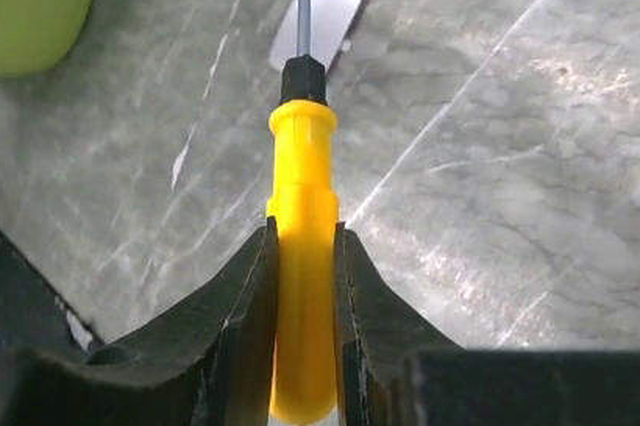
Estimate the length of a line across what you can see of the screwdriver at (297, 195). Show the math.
Actual size ≈ 1.6 cm
Edges: (272, 195), (334, 195)
Size in the image = 334 - 272 = 62 px
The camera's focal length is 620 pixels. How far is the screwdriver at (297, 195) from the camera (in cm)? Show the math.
Depth = focal length * actual size / size in the image = 620 * 1.6 / 62 = 16.0 cm
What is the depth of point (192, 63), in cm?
33.3
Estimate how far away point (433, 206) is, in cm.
23.8
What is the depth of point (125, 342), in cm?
8.1
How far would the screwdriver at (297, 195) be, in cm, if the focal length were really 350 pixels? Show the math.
Depth = focal length * actual size / size in the image = 350 * 1.6 / 62 = 9.0 cm
